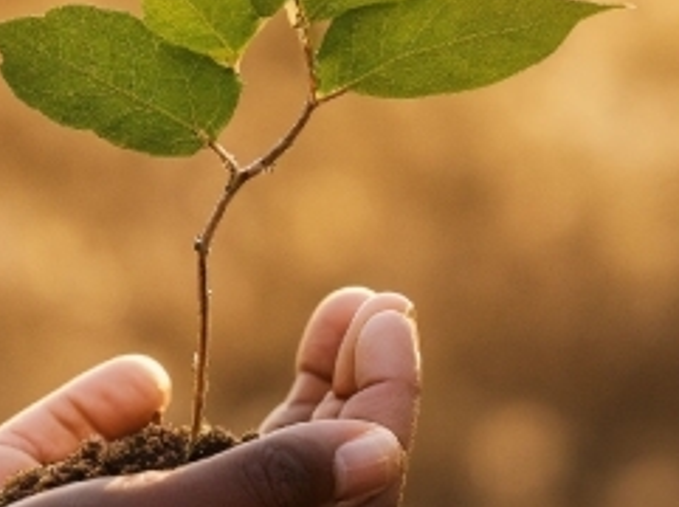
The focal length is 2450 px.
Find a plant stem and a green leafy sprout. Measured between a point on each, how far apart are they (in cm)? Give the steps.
Plant stem: at (226, 198), depth ≈ 66.3 cm
Green leafy sprout: at (328, 1), depth ≈ 64.3 cm
Difference across the image ≈ 5.7 cm
Depth difference = 66.3 - 64.3 = 2.0 cm
Total distance = √(difference across the image² + depth difference²) = √(5.7² + 2.0²) = 6.0 cm
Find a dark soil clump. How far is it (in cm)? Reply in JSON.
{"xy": [116, 460], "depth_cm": 67.2}
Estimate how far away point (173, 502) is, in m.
0.591
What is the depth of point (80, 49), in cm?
64.5
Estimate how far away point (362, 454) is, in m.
0.611
